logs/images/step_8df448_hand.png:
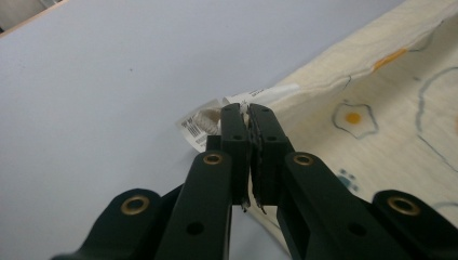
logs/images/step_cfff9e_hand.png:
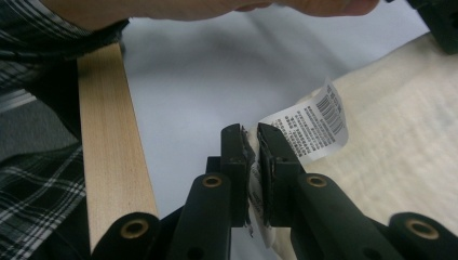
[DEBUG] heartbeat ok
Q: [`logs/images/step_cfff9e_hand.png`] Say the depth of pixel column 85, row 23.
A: It's about 14.5cm away.
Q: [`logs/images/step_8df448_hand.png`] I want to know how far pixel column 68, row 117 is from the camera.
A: 18.2cm or so.
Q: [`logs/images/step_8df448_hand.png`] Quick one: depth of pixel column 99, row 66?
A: About 20.5cm from the camera.
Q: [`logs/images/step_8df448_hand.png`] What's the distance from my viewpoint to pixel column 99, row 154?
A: Looks like 16.7cm.
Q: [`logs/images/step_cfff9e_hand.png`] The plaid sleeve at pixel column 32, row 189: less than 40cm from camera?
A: Yes.
